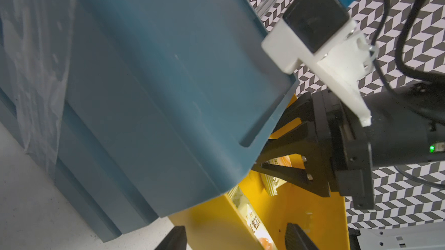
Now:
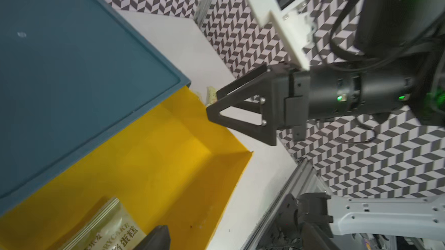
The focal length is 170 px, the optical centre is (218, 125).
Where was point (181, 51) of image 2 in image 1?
hidden
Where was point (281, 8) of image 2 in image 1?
moved
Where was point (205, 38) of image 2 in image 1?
hidden
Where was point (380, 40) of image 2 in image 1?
out of view
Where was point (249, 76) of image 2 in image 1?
moved
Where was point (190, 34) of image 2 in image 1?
hidden
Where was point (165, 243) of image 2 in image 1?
on the gripper
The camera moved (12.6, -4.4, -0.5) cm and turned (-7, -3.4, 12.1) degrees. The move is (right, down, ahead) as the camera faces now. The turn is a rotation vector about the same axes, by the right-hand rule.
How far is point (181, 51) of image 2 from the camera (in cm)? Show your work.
In image 1: hidden, so can't triangulate
Depth by eye ≈ 61.1 cm
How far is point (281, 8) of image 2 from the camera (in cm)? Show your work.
In image 1: it moved, so can't triangulate
Depth by eye ≈ 14.7 cm
